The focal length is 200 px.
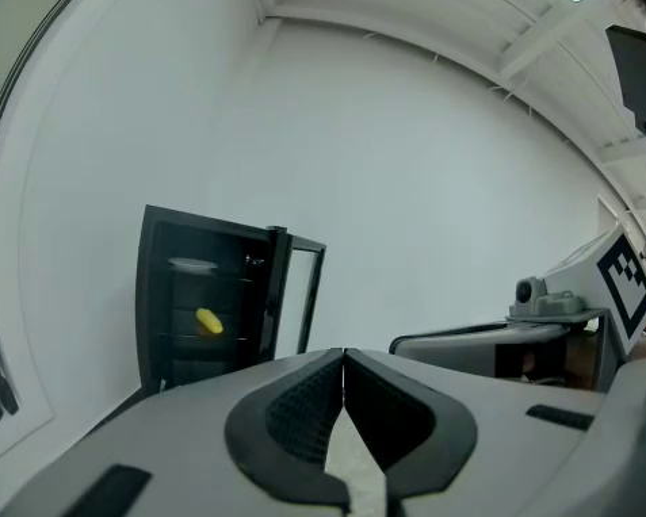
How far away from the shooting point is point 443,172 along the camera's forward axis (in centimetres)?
118.8

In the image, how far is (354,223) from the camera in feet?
3.906

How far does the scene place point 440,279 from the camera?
1.241 meters

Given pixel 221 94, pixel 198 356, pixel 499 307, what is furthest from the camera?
pixel 499 307

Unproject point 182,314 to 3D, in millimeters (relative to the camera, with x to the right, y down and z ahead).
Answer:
(-589, 239, 767)

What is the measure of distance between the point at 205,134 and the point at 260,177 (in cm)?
48.8

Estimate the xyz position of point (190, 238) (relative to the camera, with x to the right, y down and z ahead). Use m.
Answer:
(-0.511, -0.070, 0.721)

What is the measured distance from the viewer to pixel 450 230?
48.07 inches

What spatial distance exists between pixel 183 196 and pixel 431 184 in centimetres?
156.2

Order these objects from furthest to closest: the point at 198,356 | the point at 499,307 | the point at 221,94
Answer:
the point at 499,307, the point at 221,94, the point at 198,356

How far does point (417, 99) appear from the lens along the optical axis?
3.739 ft

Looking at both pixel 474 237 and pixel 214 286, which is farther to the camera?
pixel 474 237

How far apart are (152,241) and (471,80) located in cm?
237.6

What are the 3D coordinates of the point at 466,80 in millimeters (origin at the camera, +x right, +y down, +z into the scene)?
(1195, -1519, 1128)

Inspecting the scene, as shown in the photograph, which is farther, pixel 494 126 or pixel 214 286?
pixel 494 126

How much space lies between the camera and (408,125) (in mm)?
1154

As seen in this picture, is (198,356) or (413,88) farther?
(413,88)

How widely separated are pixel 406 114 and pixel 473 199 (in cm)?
77.7

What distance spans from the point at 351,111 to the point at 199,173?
103.4 centimetres

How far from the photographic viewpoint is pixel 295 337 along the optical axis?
37.02 inches

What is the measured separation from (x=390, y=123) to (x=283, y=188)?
2.728 feet

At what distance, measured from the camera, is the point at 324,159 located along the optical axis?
1151 millimetres

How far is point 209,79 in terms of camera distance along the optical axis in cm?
92.4
